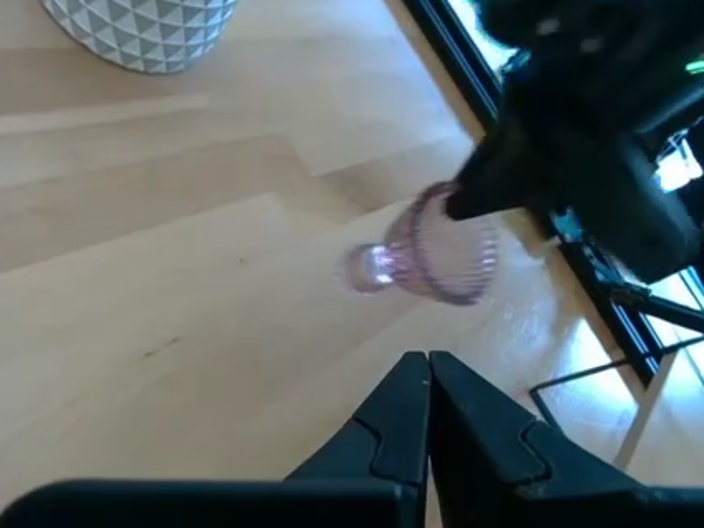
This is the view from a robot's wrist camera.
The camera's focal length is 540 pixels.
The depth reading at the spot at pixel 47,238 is 32 centimeters.
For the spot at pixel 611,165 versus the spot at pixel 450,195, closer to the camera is the spot at pixel 611,165.
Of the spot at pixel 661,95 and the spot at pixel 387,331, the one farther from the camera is the spot at pixel 387,331.
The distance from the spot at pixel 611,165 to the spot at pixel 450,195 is 12 centimeters.
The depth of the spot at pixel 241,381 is 35 centimeters.
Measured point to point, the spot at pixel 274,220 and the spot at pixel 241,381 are 13 centimeters apart.
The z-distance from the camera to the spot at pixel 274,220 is 42 centimeters.
